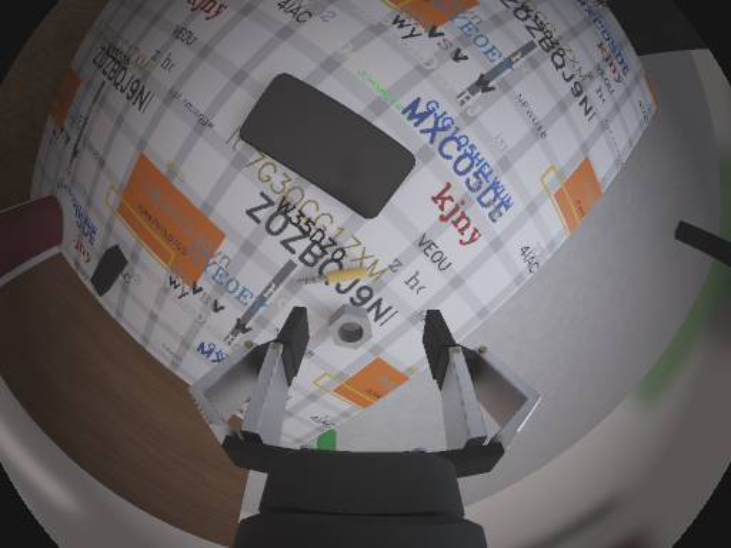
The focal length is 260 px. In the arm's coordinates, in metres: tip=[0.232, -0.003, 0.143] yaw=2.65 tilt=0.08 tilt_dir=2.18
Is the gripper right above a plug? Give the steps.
Plug: pixel (336, 276)
Where the gripper would land: (361, 275)
Error right in the picture ≈ -0.023 m
Error up in the picture ≈ 0.005 m
Picture right, in the arm's axes = (cos(yaw), sin(yaw)) = (cos(2.65), sin(2.65)) = (-0.882, 0.472)
Picture up, in the arm's axes = (-sin(yaw), cos(yaw)) = (-0.472, -0.882)
Move = error right × picture right + error up × picture up = -0.023 × (-0.882, 0.472) + 0.005 × (-0.472, -0.882) = (0.018, -0.015) m
Target = tip + move = (0.232, -0.003) + (0.018, -0.015) = (0.250, -0.018) m
Length of the move = √(0.018² + (-0.015)²) = 0.023 m
Lined up (within 0.02 m)? 0.023 ≥ 0.02, so no
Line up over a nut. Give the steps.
Nut: pixel (350, 336)
Where the gripper would land: (361, 275)
Error right in the picture ≈ -0.010 m
Error up in the picture ≈ -0.063 m
Picture right, in the arm's axes = (cos(yaw), sin(yaw)) = (cos(2.65), sin(2.65)) = (-0.882, 0.472)
Picture up, in the arm's axes = (-sin(yaw), cos(yaw)) = (-0.472, -0.882)
Move = error right × picture right + error up × picture up = -0.010 × (-0.882, 0.472) + (-0.063) × (-0.472, -0.882) = (0.039, 0.051) m
Target = tip + move = (0.232, -0.003) + (0.039, 0.051) = (0.271, 0.048) m
Length of the move = √(0.039² + 0.051²) = 0.064 m
Lined up before moving (within 0.02 m)? 0.064 ≥ 0.02, so no
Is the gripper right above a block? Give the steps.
Block: pixel (109, 270)
Where the gripper would land: (361, 275)
Error right in the picture ≈ -0.308 m
Error up in the picture ≈ 0.018 m
Picture right, in the arm's axes = (cos(yaw), sin(yaw)) = (cos(2.65), sin(2.65)) = (-0.882, 0.472)
Picture up, in the arm's axes = (-sin(yaw), cos(yaw)) = (-0.472, -0.882)
Move = error right × picture right + error up × picture up = -0.308 × (-0.882, 0.472) + 0.018 × (-0.472, -0.882) = (0.263, -0.161) m
Target = tip + move = (0.232, -0.003) + (0.263, -0.161) = (0.495, -0.164) m
Length of the move = √(0.263² + (-0.161)²) = 0.308 m
Lined up (within 0.02 m)? 0.308 ≥ 0.02, so no
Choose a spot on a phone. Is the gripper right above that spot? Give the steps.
Phone: pixel (327, 144)
Where the gripper would land: (361, 275)
Error right in the picture ≈ -0.029 m
Error up in the picture ≈ 0.118 m
Picture right, in the arm's axes = (cos(yaw), sin(yaw)) = (cos(2.65), sin(2.65)) = (-0.882, 0.472)
Picture up, in the arm's axes = (-sin(yaw), cos(yaw)) = (-0.472, -0.882)
Move = error right × picture right + error up × picture up = -0.029 × (-0.882, 0.472) + 0.118 × (-0.472, -0.882) = (-0.030, -0.118) m
Target = tip + move = (0.232, -0.003) + (-0.030, -0.118) = (0.202, -0.121) m
Length of the move = √((-0.030)² + (-0.118)²) = 0.122 m
Lined up (within 0.02 m)? 0.122 ≥ 0.02, so no
